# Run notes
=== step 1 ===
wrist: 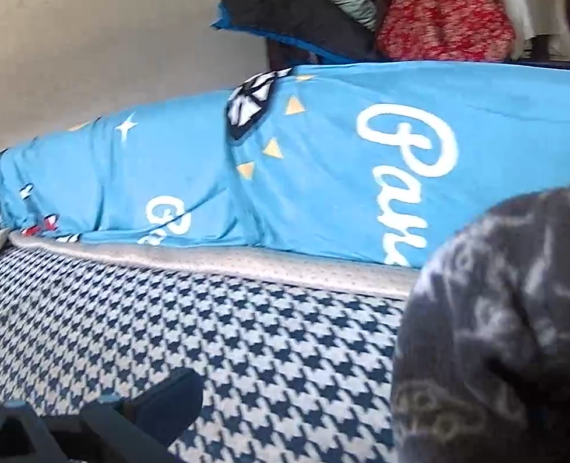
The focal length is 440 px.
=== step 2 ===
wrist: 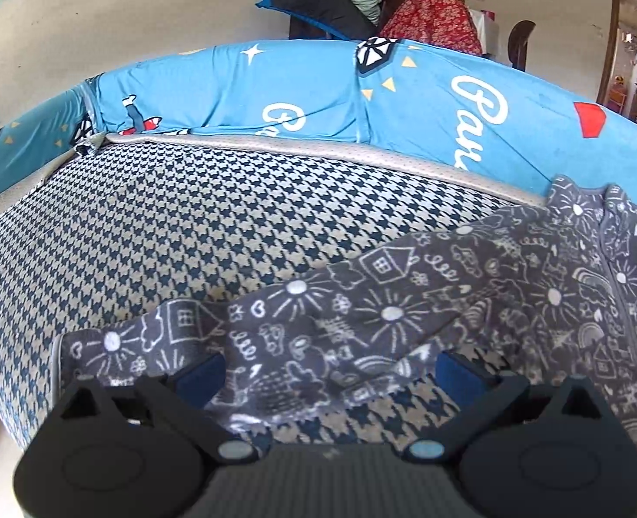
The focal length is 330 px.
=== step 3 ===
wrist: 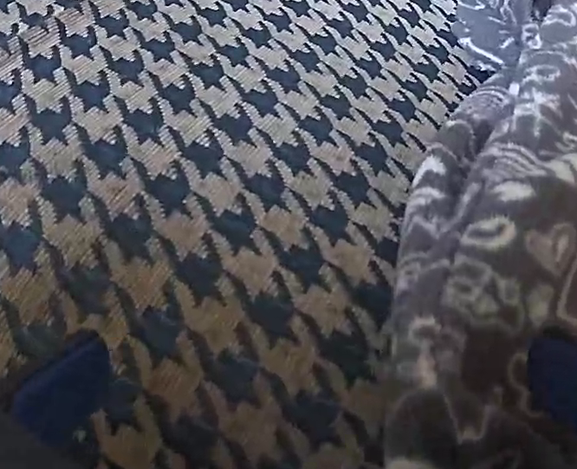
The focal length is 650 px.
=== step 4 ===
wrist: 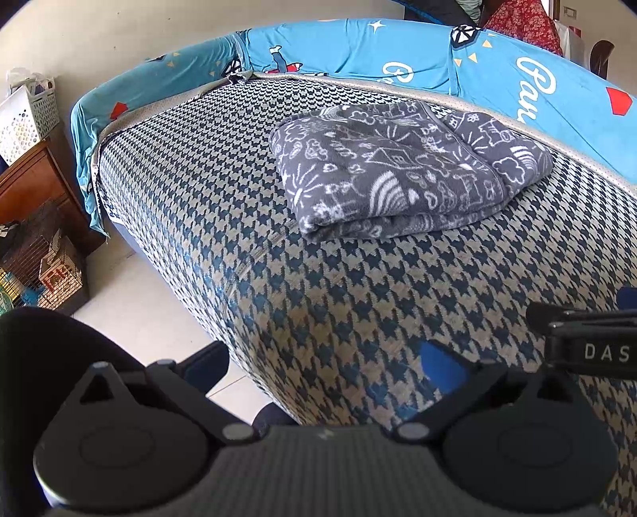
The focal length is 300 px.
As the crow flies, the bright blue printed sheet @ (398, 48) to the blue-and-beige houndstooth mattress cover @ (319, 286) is 58.3 cm.
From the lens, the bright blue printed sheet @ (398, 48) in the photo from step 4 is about 49.0 cm away.
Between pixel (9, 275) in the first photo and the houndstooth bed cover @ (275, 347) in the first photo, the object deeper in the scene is pixel (9, 275) in the first photo.
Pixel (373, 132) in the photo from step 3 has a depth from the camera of 25.9 cm.
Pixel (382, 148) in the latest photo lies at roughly 25.8 cm from the camera.
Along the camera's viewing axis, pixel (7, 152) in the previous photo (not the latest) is 19.6 cm out.
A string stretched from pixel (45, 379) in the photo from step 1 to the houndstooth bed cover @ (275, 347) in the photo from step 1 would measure 23.6 cm.
